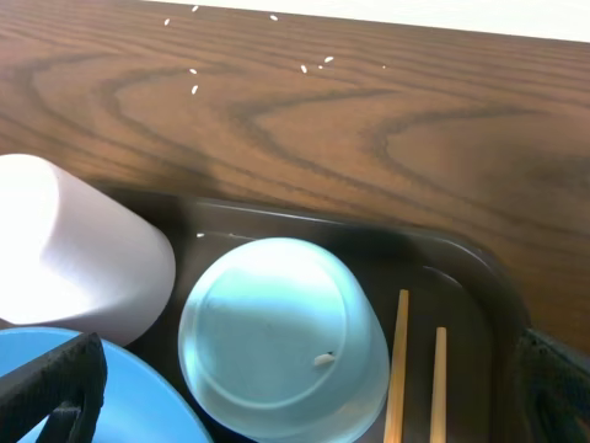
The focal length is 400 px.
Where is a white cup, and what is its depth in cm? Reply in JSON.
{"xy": [42, 252], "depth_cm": 14.2}
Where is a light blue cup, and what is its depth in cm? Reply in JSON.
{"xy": [280, 314], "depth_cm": 11.5}
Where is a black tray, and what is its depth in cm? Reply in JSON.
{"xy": [428, 262], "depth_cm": 19.9}
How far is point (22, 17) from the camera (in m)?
0.360
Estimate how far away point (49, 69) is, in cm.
32.1
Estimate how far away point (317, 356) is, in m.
0.109
